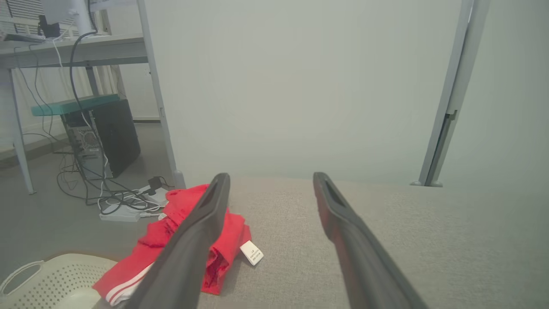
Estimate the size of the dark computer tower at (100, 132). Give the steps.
Physical size ≈ 47.1 cm
Opposite edges: (94, 106), (112, 177)
Apparent size = sqrt((112 - 94)^2 + (177 - 106)^2) = 73 px
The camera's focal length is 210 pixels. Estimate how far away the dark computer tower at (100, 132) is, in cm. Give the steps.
Distance = focal length * physical size / apparent size = 210 * 47.1 / 73 = 135.5 cm
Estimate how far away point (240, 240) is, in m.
0.299
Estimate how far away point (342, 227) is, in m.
0.073
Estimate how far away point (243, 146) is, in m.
0.828
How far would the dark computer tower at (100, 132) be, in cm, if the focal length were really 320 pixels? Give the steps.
Distance = focal length * physical size / apparent size = 320 * 47.1 / 73 = 206.5 cm
